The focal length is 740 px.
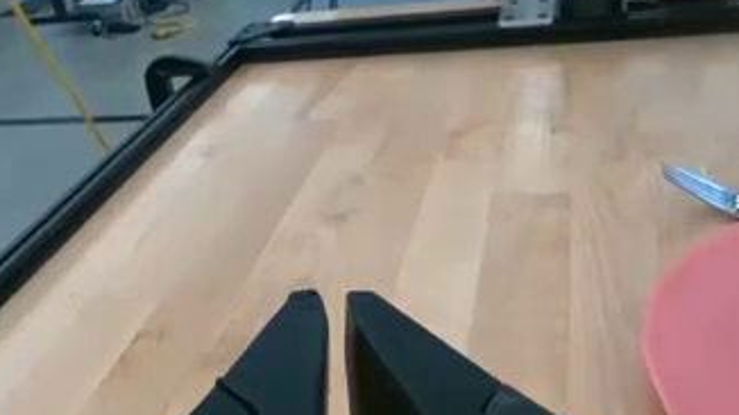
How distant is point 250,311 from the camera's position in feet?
1.418

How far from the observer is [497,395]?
0.245 ft

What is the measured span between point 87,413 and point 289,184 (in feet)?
0.806

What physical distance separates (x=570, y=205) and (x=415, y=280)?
0.120 m

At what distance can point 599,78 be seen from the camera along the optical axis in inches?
25.97

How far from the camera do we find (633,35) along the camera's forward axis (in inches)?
28.49

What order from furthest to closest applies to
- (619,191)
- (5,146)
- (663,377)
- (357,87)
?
(5,146)
(357,87)
(619,191)
(663,377)

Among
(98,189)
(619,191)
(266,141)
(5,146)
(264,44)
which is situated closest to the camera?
(619,191)

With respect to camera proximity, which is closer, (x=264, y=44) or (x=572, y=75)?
(x=572, y=75)

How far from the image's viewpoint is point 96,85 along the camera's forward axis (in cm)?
336.9

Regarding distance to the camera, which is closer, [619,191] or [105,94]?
[619,191]

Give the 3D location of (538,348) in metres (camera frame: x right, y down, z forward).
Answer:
(0.083, 0.070, 0.381)

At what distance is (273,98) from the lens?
0.726 meters

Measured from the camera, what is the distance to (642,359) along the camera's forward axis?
0.367 meters

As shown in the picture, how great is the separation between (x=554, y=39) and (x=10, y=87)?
3.544 metres

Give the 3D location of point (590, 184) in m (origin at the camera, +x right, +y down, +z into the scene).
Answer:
(0.144, -0.015, 0.510)

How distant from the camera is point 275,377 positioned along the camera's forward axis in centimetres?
7.5

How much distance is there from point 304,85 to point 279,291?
0.346m

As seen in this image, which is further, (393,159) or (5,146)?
(5,146)

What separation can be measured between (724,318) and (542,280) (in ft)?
0.306

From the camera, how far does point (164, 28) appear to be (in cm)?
403.0

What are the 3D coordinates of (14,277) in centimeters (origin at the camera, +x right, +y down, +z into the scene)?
(-24.7, 4.9, 48.3)

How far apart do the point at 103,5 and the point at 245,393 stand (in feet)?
14.865
